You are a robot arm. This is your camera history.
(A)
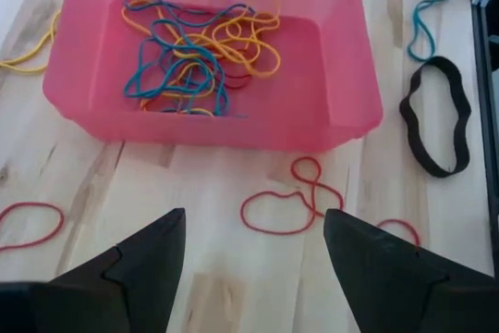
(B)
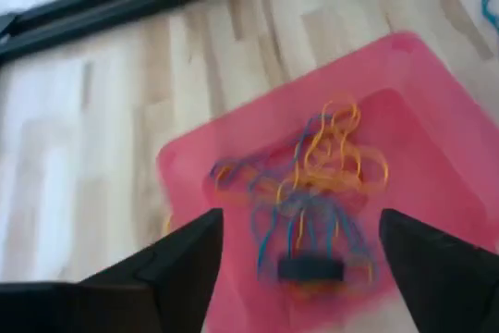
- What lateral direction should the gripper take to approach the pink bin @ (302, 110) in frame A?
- right
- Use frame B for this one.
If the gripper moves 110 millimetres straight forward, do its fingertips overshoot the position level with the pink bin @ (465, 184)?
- nope
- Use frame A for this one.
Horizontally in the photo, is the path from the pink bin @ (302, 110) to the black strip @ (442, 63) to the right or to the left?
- right
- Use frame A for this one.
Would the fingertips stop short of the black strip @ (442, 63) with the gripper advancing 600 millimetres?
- nope
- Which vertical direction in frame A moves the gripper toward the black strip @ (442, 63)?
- up
